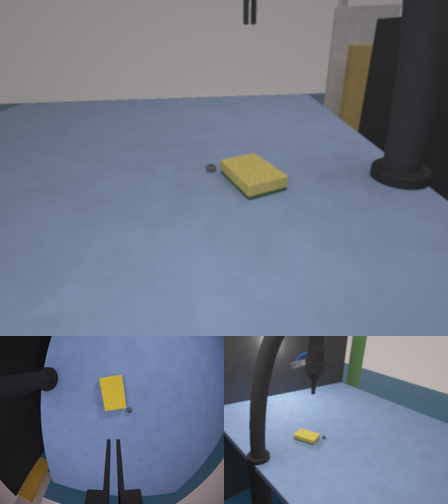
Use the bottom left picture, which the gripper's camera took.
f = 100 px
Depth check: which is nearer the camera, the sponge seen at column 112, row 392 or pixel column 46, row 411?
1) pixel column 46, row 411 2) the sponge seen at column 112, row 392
2) the sponge seen at column 112, row 392
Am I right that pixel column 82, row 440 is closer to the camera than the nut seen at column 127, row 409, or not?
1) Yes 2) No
2) No
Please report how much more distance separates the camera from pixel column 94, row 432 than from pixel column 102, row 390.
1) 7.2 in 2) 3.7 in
2) 3.7 in
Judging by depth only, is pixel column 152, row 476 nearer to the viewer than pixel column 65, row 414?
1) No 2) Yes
1) No
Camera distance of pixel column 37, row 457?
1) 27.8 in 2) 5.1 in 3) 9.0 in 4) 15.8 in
1) 27.8 in
